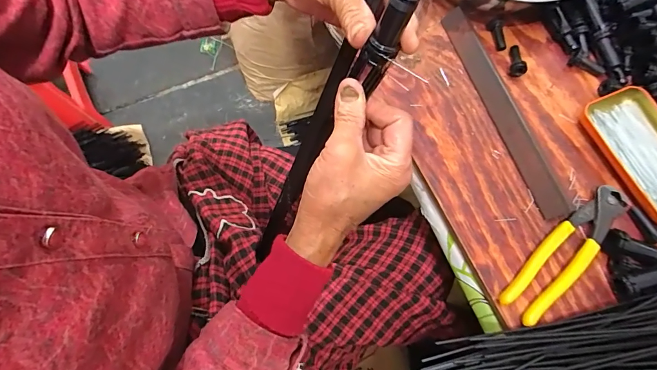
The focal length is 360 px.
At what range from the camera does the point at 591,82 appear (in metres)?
0.424

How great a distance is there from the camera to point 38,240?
19.1 centimetres

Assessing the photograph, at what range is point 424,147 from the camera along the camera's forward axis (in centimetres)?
39.8

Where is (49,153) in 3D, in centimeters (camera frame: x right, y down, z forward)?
(-16.3, -1.9, 21.2)

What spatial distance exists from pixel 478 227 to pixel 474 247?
2.1cm

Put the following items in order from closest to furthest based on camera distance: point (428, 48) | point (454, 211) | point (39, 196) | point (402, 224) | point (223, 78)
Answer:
point (39, 196), point (454, 211), point (428, 48), point (402, 224), point (223, 78)

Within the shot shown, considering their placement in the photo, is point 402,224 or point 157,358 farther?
point 402,224

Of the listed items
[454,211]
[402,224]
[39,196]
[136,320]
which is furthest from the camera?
[402,224]

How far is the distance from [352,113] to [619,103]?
337mm

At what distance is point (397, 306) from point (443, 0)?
387 mm

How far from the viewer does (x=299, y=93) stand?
1.245 m

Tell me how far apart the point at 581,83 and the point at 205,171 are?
1.553ft

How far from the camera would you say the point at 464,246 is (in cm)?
36.6

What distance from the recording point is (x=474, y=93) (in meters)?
0.421

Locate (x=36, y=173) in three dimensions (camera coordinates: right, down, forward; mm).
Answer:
(-161, -6, 201)

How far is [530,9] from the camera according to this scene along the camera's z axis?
0.446 metres

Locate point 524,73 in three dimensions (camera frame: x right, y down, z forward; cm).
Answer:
(22.9, -13.0, 42.5)

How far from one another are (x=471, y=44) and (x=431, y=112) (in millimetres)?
102

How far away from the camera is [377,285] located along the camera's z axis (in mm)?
438

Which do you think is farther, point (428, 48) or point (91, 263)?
point (428, 48)

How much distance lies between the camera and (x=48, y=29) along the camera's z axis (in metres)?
0.297

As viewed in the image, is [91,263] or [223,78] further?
[223,78]

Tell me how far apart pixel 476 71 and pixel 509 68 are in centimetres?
4.1
